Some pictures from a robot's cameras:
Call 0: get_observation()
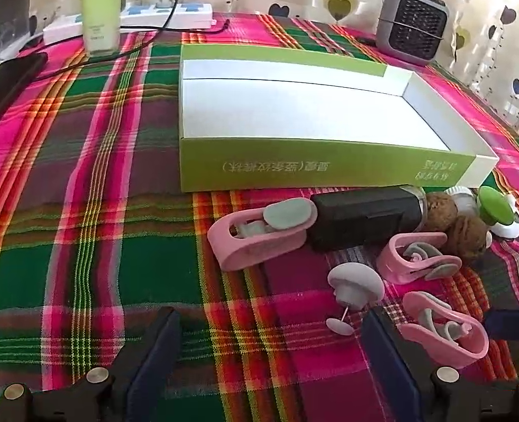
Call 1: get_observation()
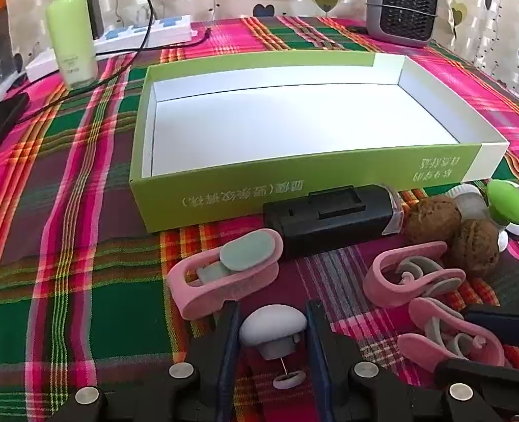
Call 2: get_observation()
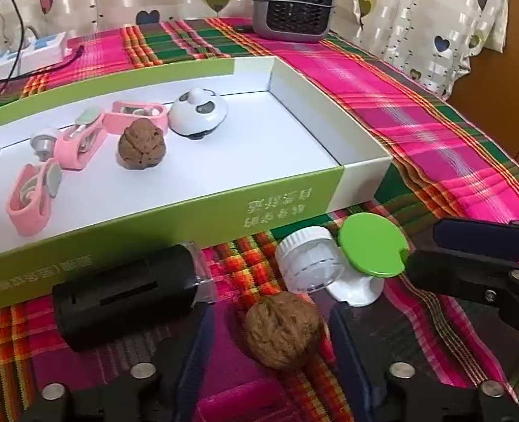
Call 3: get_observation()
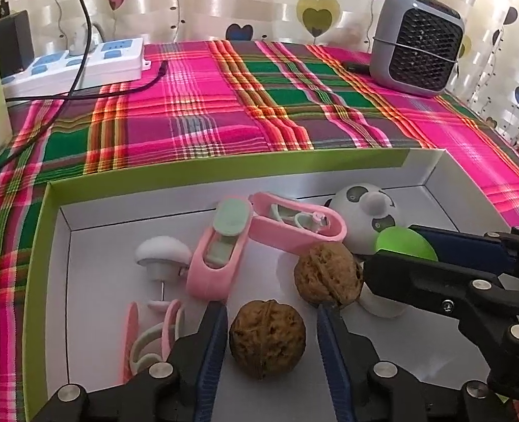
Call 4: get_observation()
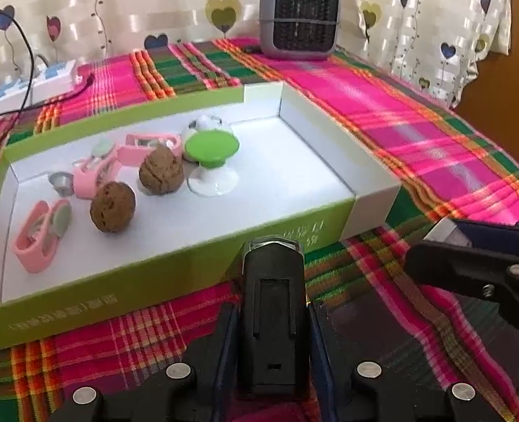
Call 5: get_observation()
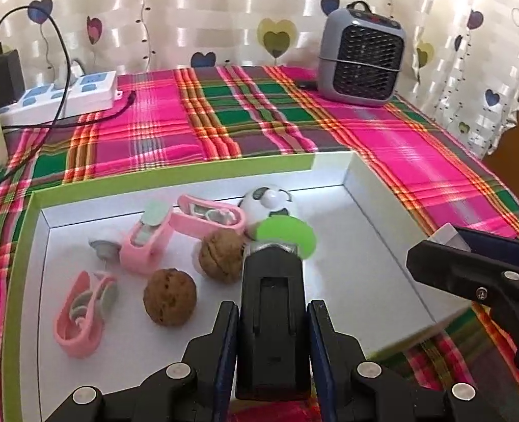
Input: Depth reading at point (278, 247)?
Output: 0.131 meters
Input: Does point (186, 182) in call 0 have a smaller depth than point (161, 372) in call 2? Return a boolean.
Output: false
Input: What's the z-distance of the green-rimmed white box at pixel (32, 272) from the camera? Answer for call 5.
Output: 0.147 meters
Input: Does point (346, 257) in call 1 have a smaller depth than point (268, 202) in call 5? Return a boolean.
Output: true
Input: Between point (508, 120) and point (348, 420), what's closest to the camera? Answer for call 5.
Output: point (348, 420)
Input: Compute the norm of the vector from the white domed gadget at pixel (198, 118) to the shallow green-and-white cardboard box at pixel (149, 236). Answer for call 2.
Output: 0.105 meters
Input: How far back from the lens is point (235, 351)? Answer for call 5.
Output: 0.100 meters
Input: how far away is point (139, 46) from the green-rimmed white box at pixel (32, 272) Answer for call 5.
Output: 0.407 meters
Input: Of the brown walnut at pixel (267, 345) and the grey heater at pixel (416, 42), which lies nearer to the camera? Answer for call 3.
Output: the brown walnut
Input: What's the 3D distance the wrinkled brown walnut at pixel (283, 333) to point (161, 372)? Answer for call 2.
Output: 0.047 meters
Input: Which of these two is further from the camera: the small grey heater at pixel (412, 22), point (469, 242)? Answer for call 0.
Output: the small grey heater at pixel (412, 22)
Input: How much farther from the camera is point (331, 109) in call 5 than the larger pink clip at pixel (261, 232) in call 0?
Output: 0.250 meters
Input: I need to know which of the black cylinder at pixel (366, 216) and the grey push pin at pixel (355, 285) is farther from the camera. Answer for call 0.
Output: the black cylinder
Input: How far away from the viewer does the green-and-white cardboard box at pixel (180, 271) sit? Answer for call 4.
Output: 0.132 meters
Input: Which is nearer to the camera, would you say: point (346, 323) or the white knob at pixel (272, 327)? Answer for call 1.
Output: the white knob at pixel (272, 327)
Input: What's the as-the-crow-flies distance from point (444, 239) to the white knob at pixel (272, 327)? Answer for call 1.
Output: 0.094 meters
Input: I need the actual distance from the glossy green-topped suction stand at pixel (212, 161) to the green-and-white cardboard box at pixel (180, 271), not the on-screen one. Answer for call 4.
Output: 0.078 meters
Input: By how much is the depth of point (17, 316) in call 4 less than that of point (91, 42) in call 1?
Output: 0.177 meters
